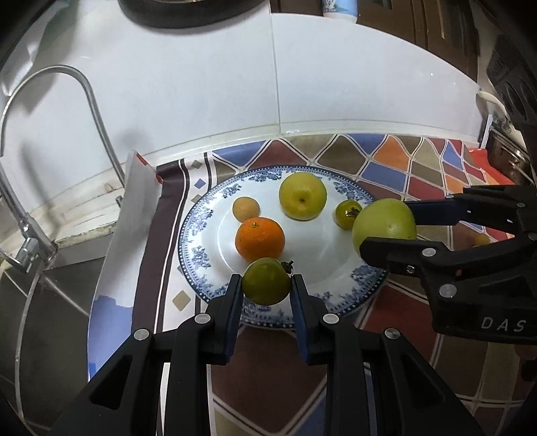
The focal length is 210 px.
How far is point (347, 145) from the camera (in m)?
0.30
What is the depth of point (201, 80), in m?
0.22
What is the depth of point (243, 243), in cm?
16.5
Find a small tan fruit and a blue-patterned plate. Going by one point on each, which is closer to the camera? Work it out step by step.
Small tan fruit: pixel (245, 206), depth: about 21.4 cm
Blue-patterned plate: pixel (336, 274), depth: about 16.3 cm
Compare the depths: 16.3 < 21.4
Closer: blue-patterned plate
